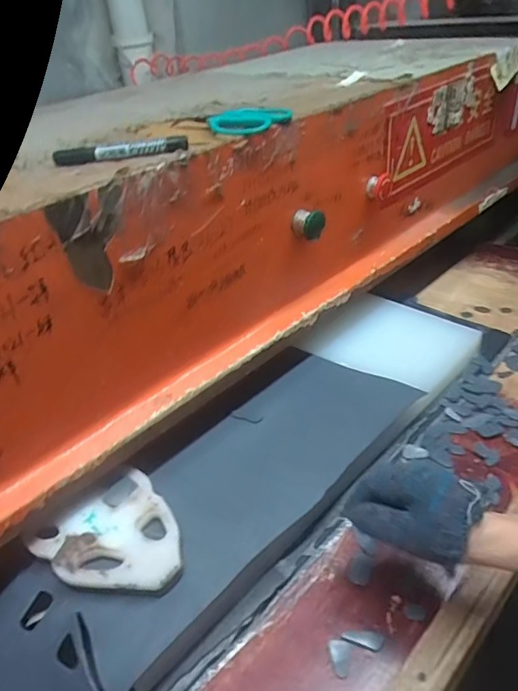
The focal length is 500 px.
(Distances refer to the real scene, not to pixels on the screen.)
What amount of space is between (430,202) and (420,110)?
16.4 centimetres

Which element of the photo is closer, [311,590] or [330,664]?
[330,664]

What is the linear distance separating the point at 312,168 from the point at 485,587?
1.521ft

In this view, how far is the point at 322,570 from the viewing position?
0.493 metres

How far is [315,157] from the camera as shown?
57.3 centimetres

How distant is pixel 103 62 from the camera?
61.61 inches

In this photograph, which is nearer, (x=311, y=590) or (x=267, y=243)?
(x=311, y=590)

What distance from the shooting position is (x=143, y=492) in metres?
0.500

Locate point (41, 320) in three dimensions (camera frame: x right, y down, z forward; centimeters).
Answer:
(-18.1, -2.1, 41.4)

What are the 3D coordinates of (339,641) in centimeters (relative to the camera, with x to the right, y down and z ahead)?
(7.1, 26.2, 43.8)

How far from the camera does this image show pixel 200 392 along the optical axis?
0.544 metres

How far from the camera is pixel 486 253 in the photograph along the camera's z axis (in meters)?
0.977

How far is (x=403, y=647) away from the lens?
1.421ft

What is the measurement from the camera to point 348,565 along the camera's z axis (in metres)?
0.494

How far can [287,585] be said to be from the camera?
18.98 inches

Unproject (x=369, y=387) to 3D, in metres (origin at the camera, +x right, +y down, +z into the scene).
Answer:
(0.141, 0.054, 0.637)

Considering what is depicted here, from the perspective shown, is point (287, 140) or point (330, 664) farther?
point (287, 140)

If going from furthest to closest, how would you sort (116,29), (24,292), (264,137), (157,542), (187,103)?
(116,29), (187,103), (264,137), (157,542), (24,292)

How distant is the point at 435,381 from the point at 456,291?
0.749ft

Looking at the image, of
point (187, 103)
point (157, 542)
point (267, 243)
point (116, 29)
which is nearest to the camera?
point (157, 542)

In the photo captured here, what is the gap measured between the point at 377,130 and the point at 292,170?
16.8 cm

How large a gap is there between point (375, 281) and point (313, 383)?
19.6 centimetres

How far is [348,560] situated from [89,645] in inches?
9.77
